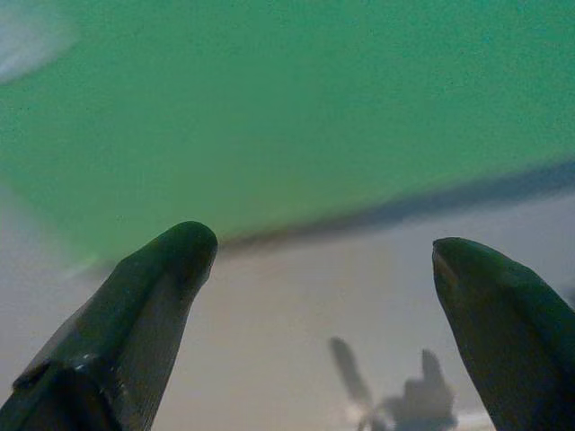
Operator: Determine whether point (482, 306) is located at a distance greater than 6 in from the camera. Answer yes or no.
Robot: no
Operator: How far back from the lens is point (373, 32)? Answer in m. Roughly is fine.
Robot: 0.11 m
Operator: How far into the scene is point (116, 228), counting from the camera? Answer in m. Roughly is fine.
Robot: 0.17 m
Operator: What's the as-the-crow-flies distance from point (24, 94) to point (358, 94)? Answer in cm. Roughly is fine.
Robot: 11 cm
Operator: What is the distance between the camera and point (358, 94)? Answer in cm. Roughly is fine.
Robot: 13 cm
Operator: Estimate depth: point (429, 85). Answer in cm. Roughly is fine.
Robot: 13 cm
